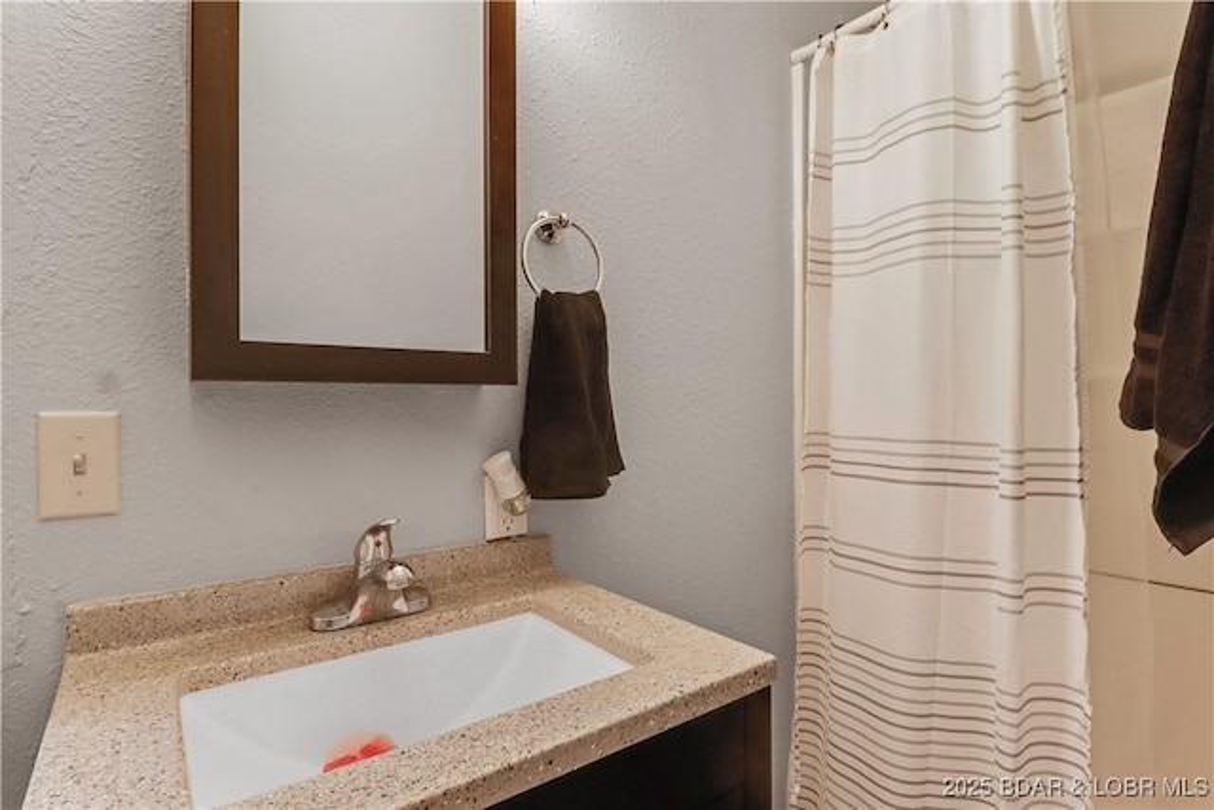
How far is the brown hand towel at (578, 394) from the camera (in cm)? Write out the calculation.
Edge pixels: (571, 292), (571, 500)
Actual size: about 31.7 cm
Size in the image = 500 - 292 = 208 px
Focal length: about 610 px
Distance = focal length * actual size / size in the image = 610 * 31.7 / 208 = 93.0 cm
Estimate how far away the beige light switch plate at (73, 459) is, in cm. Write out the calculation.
Edge pixels: (78, 411), (78, 518)
Actual size: about 11.7 cm
Size in the image = 518 - 411 = 107 px
Distance = focal length * actual size / size in the image = 610 * 11.7 / 107 = 66.7 cm
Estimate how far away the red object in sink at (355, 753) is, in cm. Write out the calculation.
Edge pixels: (321, 767), (396, 743)
Actual size: about 8.8 cm
Size in the image = sqrt((396 - 321)^2 + (767 - 743)^2) = 79 px
Distance = focal length * actual size / size in the image = 610 * 8.8 / 79 = 67.9 cm
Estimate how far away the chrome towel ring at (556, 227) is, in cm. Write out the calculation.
Edge pixels: (518, 255), (602, 255)
Actual size: about 13.9 cm
Size in the image = 602 - 518 = 84 px
Distance = focal length * actual size / size in the image = 610 * 13.9 / 84 = 100.9 cm
